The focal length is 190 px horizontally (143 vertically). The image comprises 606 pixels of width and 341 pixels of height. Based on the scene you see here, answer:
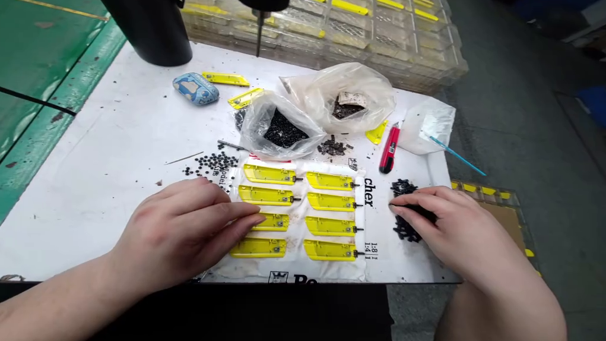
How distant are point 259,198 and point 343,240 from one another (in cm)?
14.4

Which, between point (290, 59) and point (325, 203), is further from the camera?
point (290, 59)

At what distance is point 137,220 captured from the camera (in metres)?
0.14

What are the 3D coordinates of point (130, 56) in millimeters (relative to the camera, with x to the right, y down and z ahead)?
(-269, -236, 245)

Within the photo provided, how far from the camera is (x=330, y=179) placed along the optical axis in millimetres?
301

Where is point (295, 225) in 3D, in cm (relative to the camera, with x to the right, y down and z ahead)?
(-1.2, 9.9, 26.4)

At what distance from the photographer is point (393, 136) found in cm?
36.2

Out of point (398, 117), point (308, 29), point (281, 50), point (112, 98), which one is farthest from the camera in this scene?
point (398, 117)

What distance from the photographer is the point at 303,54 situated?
34.3 cm

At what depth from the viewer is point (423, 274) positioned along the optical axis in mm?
316

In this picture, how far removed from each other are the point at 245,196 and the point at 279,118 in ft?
0.55

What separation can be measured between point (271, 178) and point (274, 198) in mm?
38

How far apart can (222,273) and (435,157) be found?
0.43 metres

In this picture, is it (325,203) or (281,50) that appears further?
(281,50)

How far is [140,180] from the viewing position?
0.22 m

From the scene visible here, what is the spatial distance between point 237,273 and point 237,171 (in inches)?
6.37

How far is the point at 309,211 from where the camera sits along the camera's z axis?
277 mm

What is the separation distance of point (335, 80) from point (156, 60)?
0.28 meters

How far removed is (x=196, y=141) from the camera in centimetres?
24.8

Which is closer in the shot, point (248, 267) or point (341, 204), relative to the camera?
point (248, 267)

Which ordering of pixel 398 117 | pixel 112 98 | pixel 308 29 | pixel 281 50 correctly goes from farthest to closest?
pixel 398 117 > pixel 281 50 > pixel 308 29 > pixel 112 98

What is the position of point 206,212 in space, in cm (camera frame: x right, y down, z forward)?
(-8.1, 4.7, 15.3)

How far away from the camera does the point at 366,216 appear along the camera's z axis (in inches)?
12.20
